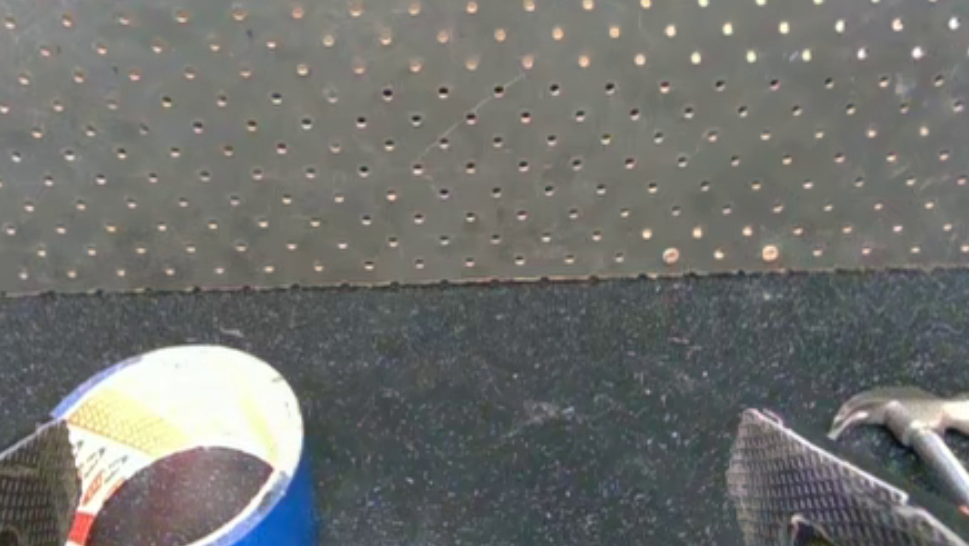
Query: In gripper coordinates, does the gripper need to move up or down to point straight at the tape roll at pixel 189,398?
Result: down
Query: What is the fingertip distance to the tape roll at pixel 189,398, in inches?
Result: around 8.2 in
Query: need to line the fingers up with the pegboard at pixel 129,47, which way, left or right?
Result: left
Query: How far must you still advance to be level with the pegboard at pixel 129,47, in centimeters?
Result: around 25.2 cm
